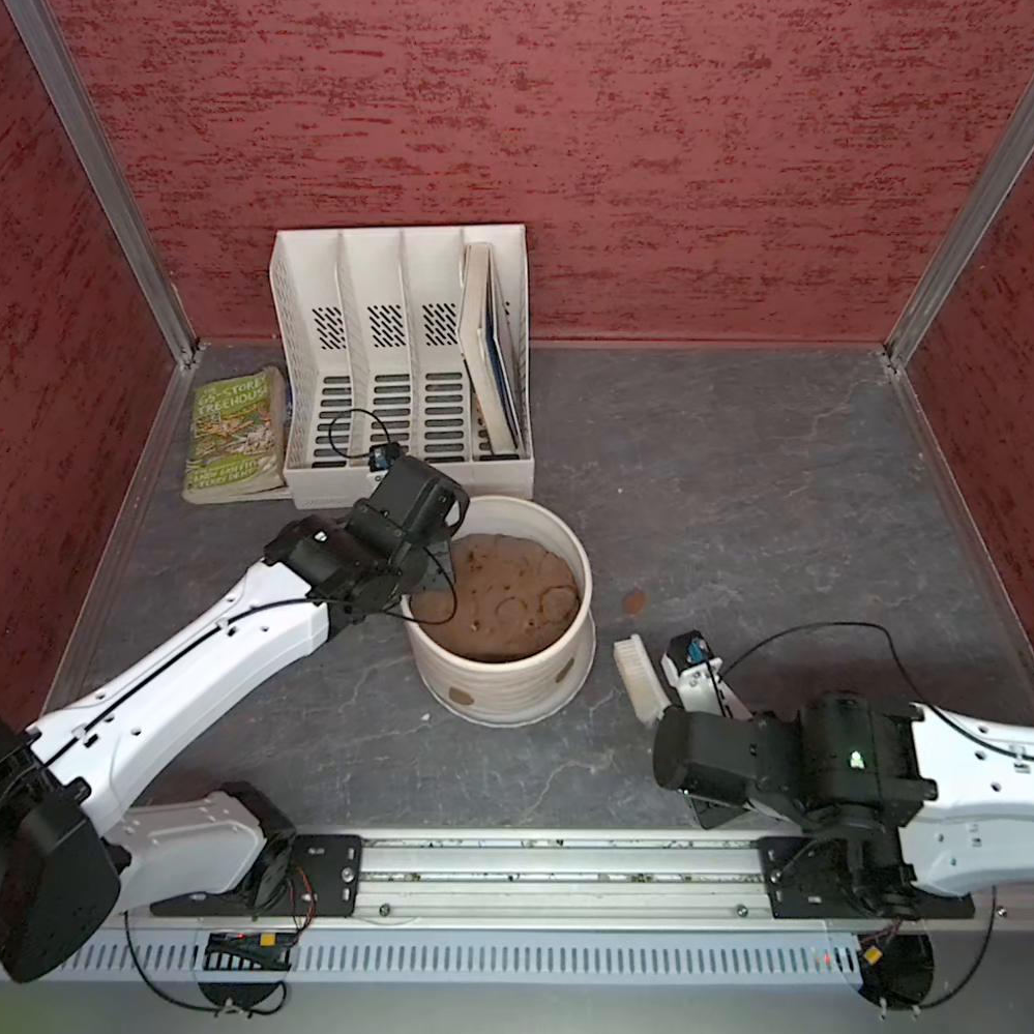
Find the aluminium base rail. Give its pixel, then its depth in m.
(407, 883), 0.764 m
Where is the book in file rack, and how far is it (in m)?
(493, 328), 0.906 m
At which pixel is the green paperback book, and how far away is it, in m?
(234, 452), 1.048 m
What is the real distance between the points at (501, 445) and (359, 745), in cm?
43.6
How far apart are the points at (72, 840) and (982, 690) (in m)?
0.941
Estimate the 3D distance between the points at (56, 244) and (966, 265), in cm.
125.2
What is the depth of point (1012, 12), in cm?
87.1
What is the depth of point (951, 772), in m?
0.466
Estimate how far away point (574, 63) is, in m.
0.901
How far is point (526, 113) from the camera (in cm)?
95.9
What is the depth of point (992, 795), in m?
0.458
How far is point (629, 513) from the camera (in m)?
1.044
